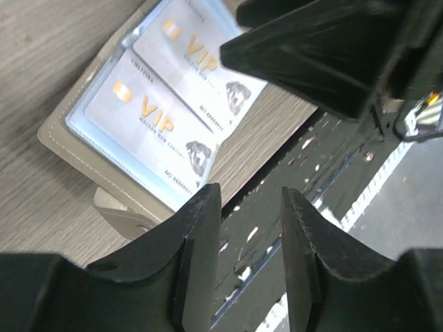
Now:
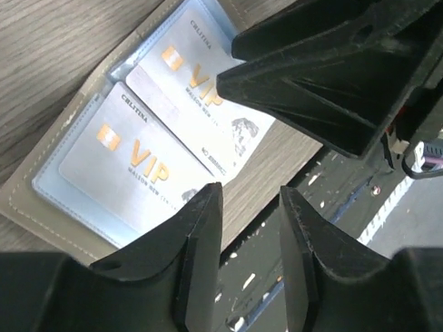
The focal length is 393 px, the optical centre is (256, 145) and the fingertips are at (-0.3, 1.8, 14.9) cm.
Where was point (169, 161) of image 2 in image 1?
[173, 115]
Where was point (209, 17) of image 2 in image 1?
out of view
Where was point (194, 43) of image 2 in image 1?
[190, 17]
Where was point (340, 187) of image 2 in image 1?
[334, 152]
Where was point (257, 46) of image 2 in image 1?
[258, 15]
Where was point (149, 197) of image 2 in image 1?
[158, 143]
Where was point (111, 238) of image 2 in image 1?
[129, 171]
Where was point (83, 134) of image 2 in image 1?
[102, 87]
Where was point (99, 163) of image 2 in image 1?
[116, 111]
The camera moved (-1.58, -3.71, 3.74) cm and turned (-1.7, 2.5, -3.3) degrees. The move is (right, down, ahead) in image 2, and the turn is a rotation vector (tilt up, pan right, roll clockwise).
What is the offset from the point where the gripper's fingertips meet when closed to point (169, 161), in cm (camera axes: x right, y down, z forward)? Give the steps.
Same point in image 1: (173, 115)
Lens distortion: small
Corrected for the turn = (173, 115) rotated by (1.7, -2.5, 3.3) degrees = (157, 98)
Shift in y = 98 − 161 = -63 px
Pixels from centre = 98 − 145 = -47 px
Depth = (focal length × move down − pixels from centre × move ahead) ÷ shift = (393 × (-3.71) − (-47) × 3.74) ÷ (-63) = (-1458.03 − (-175.78)) ÷ (-63) = -1282.25 ÷ (-63) = 20.4 cm
Right of the camera = (x − centre x) × depth ÷ focal length = (169 − 256) × 20.4 ÷ 393 = -4.5 cm
Down from the camera = (y − centre y) × depth ÷ focal length = (161 − 145) × 20.4 ÷ 393 = 0.8 cm
From the fingertips = (right, down, depth) − fingertips = (-4.5, 0.8, 20.4) − (-0.3, 1.8, 14.9) = (-4.2, -1.0, 5.5) cm
Between the fingers? no
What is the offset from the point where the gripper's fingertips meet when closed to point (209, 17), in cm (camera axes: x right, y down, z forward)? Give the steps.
Same point in image 1: out of view, so can't triangulate
Depth by eye ≈ 20.9 cm
Right of the camera = (x − centre x) × depth ÷ focal length = (209 − 256) × 20.9 ÷ 393 = -2.5 cm
Down from the camera = (y − centre y) × depth ÷ focal length = (17 − 145) × 20.9 ÷ 393 = -6.8 cm
From the fingertips = (right, down, depth) − fingertips = (-2.5, -6.8, 20.9) − (-0.3, 1.8, 14.9) = (-2.2, -8.6, 6.0) cm
Between the fingers? no
